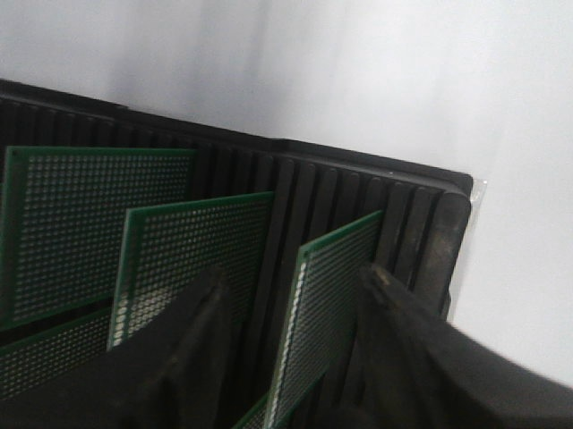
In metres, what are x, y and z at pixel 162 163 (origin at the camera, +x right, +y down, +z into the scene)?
(-0.051, -0.013, 0.180)

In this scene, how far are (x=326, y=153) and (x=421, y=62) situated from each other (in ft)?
0.204

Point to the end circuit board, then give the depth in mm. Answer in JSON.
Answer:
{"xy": [327, 313], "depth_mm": 151}

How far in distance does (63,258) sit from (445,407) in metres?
0.132

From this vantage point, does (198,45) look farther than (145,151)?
Yes

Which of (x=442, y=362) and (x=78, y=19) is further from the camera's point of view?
(x=78, y=19)

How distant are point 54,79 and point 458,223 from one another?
0.718 feet

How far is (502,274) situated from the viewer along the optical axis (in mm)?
211

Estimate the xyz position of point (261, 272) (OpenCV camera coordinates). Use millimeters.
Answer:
(-11, 35, 196)

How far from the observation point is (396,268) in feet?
0.609

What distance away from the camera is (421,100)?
212 millimetres

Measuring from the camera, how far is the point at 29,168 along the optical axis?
0.136m

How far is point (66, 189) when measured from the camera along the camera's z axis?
148 mm

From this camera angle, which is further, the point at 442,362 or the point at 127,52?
the point at 127,52

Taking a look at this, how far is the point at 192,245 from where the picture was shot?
15.2 centimetres

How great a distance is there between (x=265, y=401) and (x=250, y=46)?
165mm

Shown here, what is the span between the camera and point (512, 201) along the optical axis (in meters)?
0.208

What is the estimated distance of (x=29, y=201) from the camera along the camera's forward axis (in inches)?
5.43
